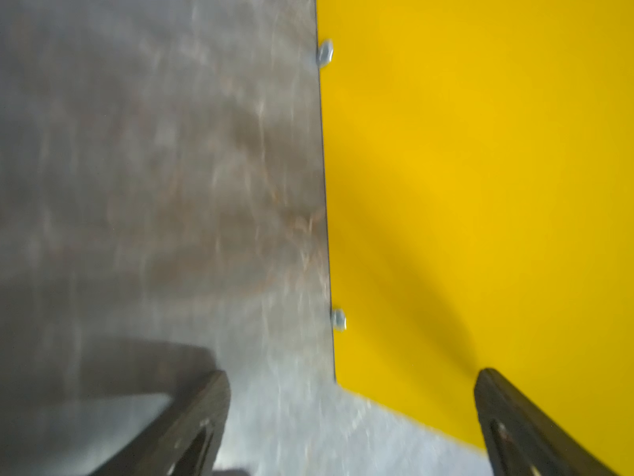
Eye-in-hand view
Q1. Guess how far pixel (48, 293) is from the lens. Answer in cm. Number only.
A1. 7.4

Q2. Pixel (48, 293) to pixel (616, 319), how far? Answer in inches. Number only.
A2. 6.0

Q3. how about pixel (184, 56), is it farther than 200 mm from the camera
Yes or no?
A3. No.

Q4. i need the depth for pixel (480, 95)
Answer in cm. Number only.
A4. 8.6

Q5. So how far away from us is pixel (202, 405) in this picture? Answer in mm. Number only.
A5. 84

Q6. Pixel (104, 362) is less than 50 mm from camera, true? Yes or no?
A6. No.

